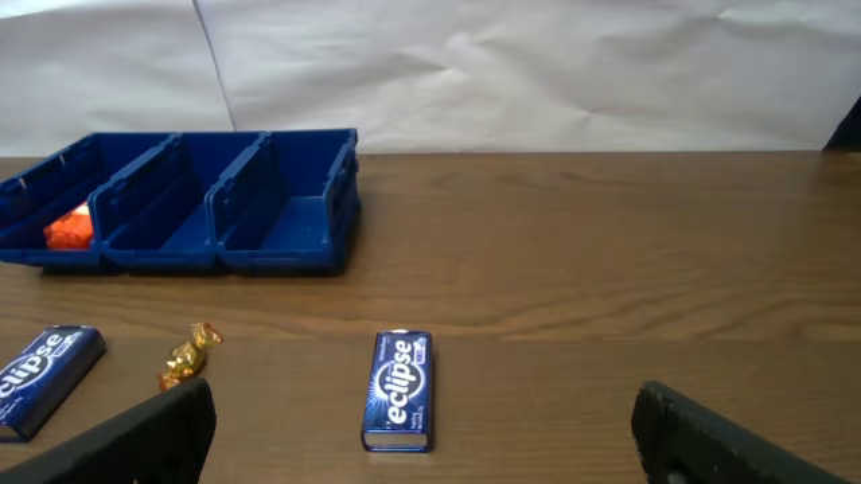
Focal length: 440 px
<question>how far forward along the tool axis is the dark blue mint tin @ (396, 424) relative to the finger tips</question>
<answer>That'd be 98 millimetres.</answer>
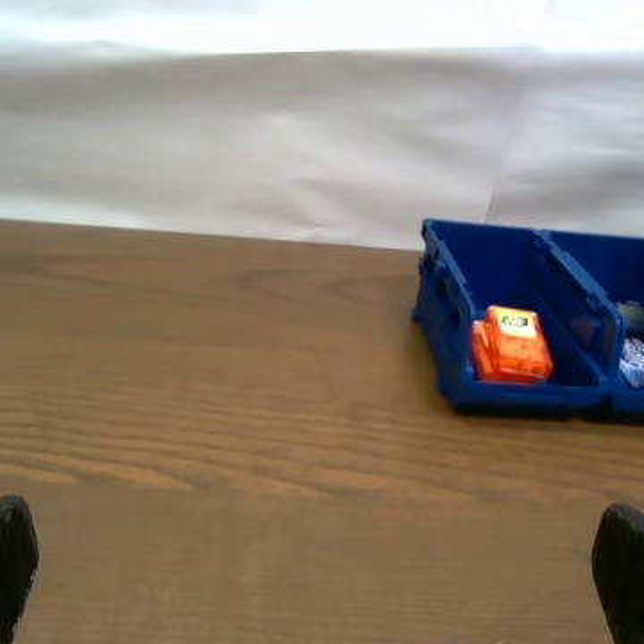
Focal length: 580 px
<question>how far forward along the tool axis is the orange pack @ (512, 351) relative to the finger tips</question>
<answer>That'd be 277 millimetres.</answer>
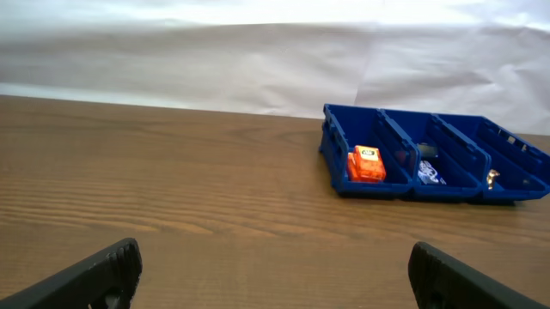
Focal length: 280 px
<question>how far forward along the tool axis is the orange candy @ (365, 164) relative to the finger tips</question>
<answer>That'd be 284 millimetres.</answer>
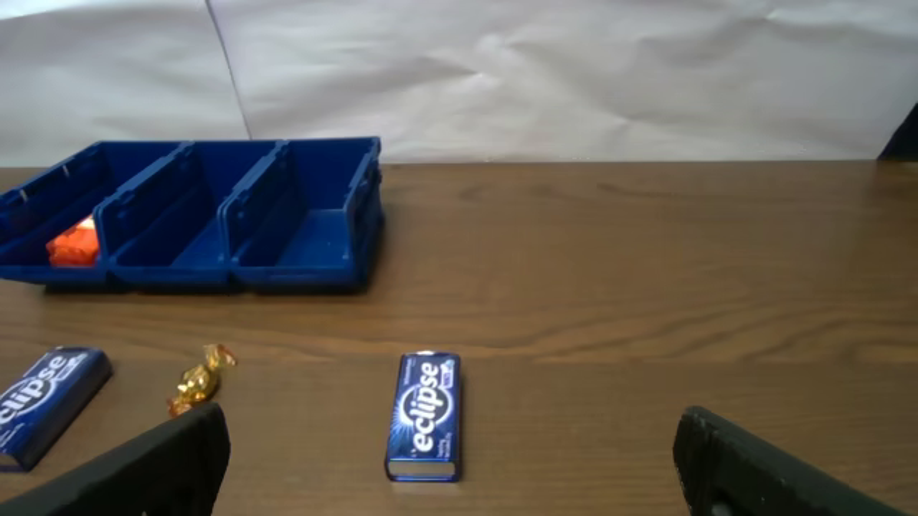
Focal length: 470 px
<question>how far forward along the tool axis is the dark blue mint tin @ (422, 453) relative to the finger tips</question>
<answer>That'd be 97 millimetres.</answer>
